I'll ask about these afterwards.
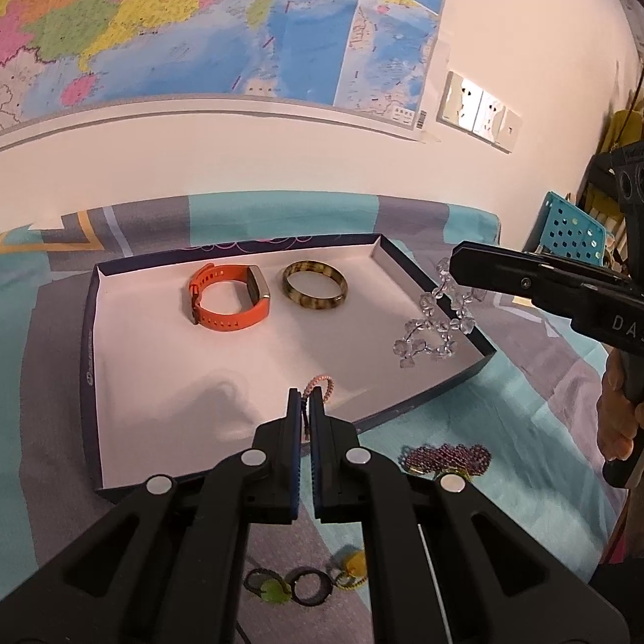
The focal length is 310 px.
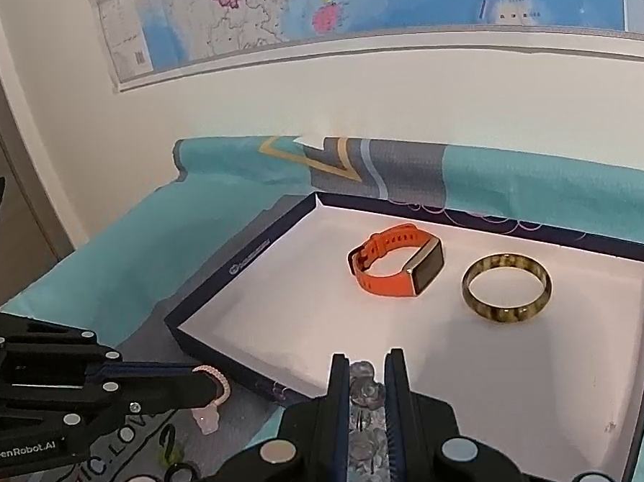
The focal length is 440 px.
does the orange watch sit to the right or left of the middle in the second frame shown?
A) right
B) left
A) right
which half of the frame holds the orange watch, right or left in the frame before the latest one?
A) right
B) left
B) left
